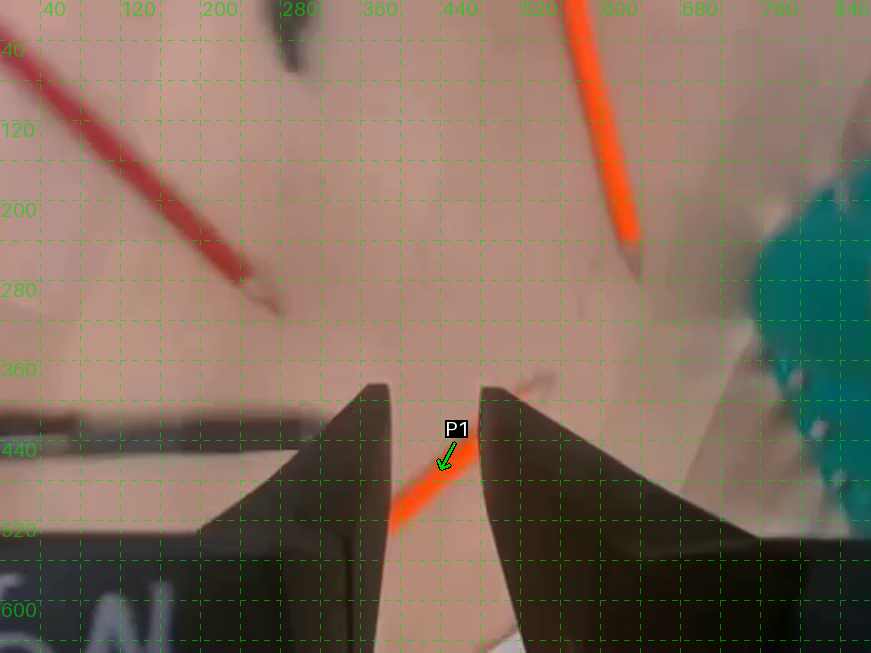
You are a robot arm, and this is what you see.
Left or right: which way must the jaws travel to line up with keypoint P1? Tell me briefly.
With the gripper as reference, keypoint P1 sits to the right.
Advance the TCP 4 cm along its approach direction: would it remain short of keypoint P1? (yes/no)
yes
